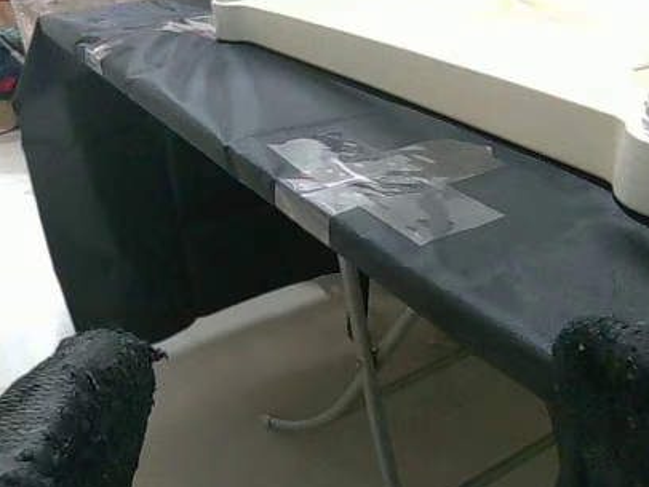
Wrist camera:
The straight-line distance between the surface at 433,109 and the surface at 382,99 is 4.7 cm.
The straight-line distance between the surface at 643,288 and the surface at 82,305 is 88.1 cm.
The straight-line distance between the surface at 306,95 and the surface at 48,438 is 45.7 cm.
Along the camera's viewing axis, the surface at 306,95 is 50.3 cm out.
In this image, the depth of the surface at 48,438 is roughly 6.6 cm.
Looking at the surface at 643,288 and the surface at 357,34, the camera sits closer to the surface at 643,288.
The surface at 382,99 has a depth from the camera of 49.1 cm.
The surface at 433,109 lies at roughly 45.9 cm from the camera.
